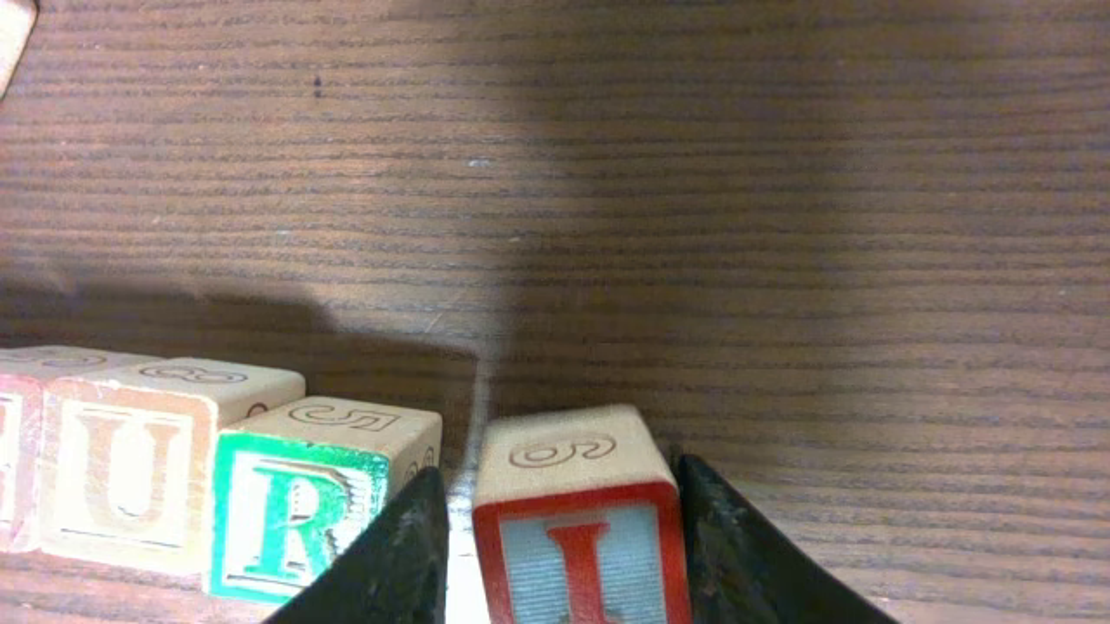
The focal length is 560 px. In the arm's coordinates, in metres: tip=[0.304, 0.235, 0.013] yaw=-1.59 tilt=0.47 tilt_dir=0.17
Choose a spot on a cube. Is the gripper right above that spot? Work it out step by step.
Cube: pixel (576, 493)
Spot straight below the gripper: (548, 516)
Gap right in the image ~ 0.005 m
Gap up in the image ~ 0.007 m
Image right, in the arm's axes = (cos(yaw), sin(yaw)) = (cos(-1.59), sin(-1.59)) = (-0.019, -1.000)
Image up, in the arm's axes = (-sin(yaw), cos(yaw)) = (1.000, -0.019)
Move = gap right * image right + gap up * image up = 0.005 * (-0.019, -1.000) + 0.007 * (1.000, -0.019) = (0.007, -0.005) m
New position = tip + move = (0.304, 0.235) + (0.007, -0.005) = (0.311, 0.230) m
Distance to move = sqrt(0.007**2 + (-0.005)**2) = 0.009 m
Lined up (within 0.02 m)? 0.009 < 0.02, so yes
